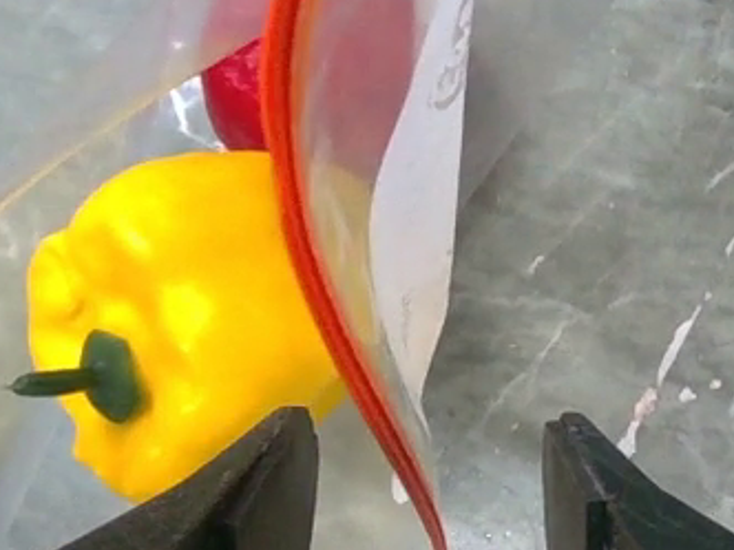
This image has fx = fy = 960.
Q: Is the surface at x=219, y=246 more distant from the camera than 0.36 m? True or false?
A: false
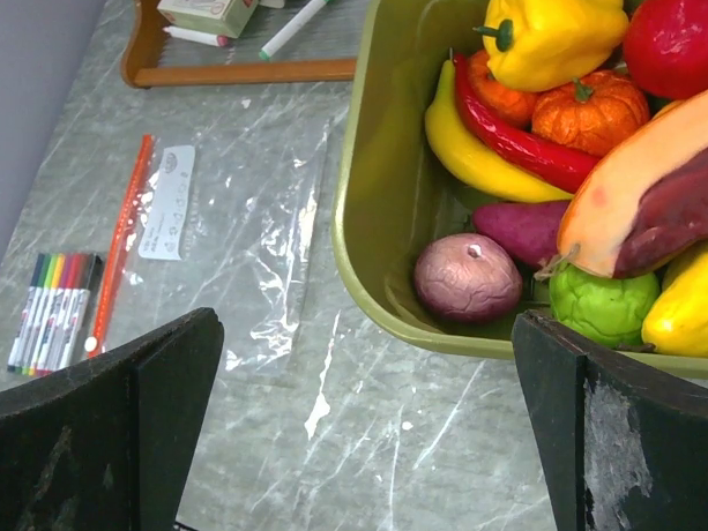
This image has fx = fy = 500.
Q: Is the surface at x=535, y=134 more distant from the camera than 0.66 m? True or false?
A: false
